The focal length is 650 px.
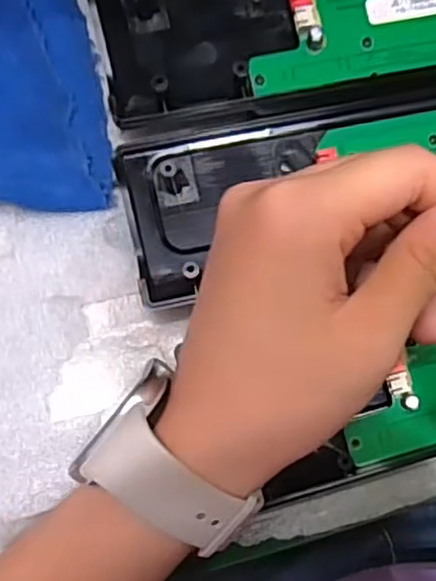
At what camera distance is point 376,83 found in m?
0.270

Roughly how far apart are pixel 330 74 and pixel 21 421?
18.0 cm

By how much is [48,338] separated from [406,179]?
15.2cm

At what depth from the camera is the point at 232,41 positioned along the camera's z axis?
0.282 meters

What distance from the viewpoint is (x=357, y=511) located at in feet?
0.823

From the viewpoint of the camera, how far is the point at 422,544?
420mm

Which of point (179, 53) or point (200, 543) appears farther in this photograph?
point (179, 53)

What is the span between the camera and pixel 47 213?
0.270 m

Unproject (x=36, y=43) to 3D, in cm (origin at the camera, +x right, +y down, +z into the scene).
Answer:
(-6.6, -9.0, 27.7)

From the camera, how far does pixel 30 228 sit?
0.891 ft

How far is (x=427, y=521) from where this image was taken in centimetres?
42.3

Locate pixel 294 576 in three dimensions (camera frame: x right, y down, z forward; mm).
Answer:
(51, 192, 404)

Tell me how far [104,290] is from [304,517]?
12.0 cm

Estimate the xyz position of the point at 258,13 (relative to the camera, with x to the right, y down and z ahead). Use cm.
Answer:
(1.8, -10.8, 28.5)

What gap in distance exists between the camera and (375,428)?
243 mm

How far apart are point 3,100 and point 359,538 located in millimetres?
324

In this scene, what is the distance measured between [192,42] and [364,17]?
0.226 ft

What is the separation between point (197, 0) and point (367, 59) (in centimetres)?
7.1

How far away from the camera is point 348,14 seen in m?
0.274

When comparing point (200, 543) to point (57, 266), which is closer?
point (200, 543)

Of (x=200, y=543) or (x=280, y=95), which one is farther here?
(x=280, y=95)
